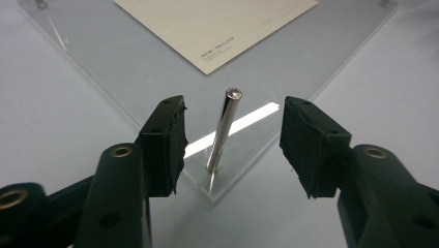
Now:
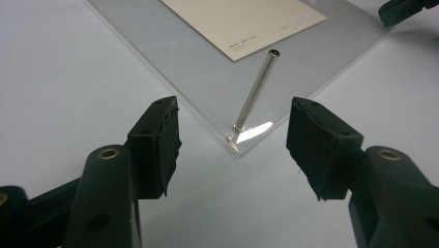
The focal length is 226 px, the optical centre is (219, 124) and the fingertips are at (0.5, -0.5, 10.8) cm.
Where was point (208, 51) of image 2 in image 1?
[175, 65]
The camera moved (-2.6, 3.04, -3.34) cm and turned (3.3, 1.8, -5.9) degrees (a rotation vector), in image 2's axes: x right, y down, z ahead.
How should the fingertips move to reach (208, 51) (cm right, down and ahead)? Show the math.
In image 1: (175, 65)
Lens distortion: small
With the camera's turn undone = (175, 65) rotated by (-3.3, -1.8, 5.9) degrees = (174, 74)
Parallax in x = 174 − 208 = -34 px
Pixels from centre = 174 − 219 = -45 px
Depth = (focal length × move right − pixels from centre × move ahead) ÷ parallax = (226 × (-2.6) − (-45) × (-3.34)) ÷ (-34) = (-587.6 − 150.3) ÷ (-34) = -737.9 ÷ (-34) = 21.7 cm
Right of the camera = (x − centre x) × depth ÷ focal length = (208 − 219) × 21.7 ÷ 226 = -1.1 cm
Down from the camera = (y − centre y) × depth ÷ focal length = (51 − 124) × 21.7 ÷ 226 = -7.0 cm
Offset = (right, down, depth) − fingertips = (-1.1, -7.0, 21.7) − (0.5, -0.5, 10.8) = (-1.6, -6.5, 10.9) cm
Between the fingers? no
